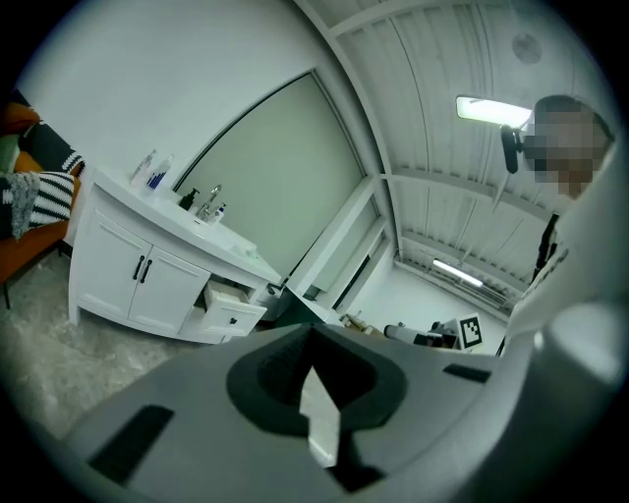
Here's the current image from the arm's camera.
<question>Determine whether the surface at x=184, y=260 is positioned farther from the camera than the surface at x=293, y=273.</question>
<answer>No</answer>
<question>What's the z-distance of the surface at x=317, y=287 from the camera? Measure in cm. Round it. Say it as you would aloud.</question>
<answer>Two hundred forty-six centimetres</answer>
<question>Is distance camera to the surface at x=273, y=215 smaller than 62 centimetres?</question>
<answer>No</answer>
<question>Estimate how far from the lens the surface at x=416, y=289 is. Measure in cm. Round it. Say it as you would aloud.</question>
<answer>Three hundred seventy-nine centimetres</answer>
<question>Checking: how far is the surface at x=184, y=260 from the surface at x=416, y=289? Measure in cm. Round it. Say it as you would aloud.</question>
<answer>Four hundred ninety-four centimetres</answer>
